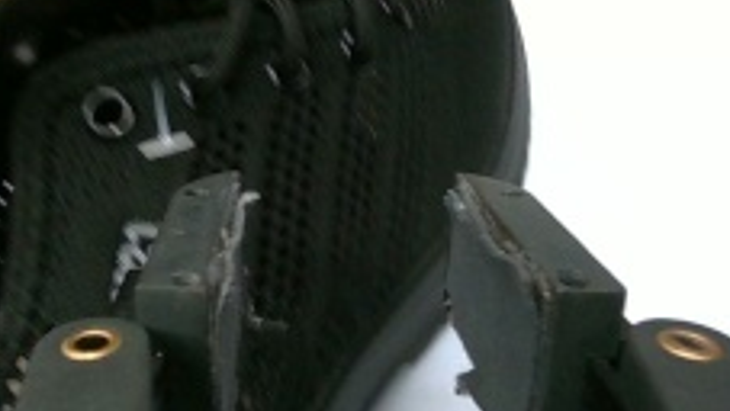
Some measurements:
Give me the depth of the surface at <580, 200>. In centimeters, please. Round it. 21cm
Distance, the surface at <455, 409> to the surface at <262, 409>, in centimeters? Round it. 7cm
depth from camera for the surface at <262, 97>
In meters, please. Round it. 0.16m
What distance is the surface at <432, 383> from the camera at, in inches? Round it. 7in
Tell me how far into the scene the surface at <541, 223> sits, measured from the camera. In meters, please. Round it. 0.09m
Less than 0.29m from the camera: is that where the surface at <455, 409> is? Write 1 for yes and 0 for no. 1
